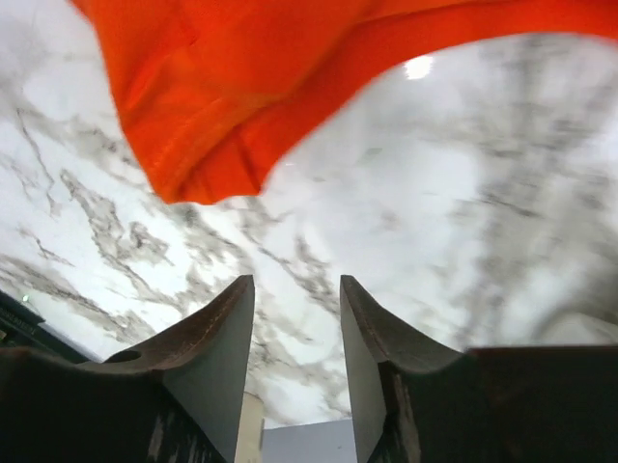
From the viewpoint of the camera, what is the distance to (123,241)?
0.216 metres

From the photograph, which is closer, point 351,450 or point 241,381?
point 241,381

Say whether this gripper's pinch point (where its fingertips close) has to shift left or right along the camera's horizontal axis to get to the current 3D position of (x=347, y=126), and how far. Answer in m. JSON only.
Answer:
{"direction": "right", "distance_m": 0.021}

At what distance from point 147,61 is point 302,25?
0.193 feet

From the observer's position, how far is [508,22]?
0.127m

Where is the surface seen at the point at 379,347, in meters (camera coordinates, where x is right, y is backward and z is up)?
(0.014, -0.079, -0.024)

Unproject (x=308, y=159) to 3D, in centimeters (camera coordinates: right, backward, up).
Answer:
(-0.1, -17.5, 3.4)

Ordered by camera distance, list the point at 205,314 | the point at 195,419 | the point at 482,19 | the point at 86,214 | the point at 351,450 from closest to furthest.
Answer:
1. the point at 195,419
2. the point at 205,314
3. the point at 482,19
4. the point at 86,214
5. the point at 351,450

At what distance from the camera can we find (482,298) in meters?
0.242

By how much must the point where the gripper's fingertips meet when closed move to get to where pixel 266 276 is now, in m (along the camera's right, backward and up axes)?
(-0.021, -0.084, -0.007)

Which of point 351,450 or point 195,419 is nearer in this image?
point 195,419

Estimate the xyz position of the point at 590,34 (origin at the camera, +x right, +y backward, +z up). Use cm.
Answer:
(9.8, -13.2, 7.0)

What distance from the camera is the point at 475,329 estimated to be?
26.6 centimetres

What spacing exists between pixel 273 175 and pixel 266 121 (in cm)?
3.3

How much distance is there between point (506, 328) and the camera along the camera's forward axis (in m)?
0.264

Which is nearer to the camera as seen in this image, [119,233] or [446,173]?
[446,173]

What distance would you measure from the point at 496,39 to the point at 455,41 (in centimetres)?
1.9

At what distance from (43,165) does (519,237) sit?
24.6 centimetres

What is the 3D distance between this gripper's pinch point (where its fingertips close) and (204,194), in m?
0.065

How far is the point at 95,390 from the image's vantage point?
45 millimetres

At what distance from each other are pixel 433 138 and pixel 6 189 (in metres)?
0.212

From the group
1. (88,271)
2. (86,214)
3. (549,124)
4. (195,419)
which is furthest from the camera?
(88,271)

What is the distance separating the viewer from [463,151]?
0.170 meters

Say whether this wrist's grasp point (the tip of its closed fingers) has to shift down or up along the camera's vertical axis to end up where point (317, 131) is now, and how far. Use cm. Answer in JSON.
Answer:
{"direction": "up", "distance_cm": 6.4}

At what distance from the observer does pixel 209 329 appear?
92mm

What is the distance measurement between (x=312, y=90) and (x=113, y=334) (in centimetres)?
24.3

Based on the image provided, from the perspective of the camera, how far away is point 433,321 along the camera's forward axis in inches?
10.26
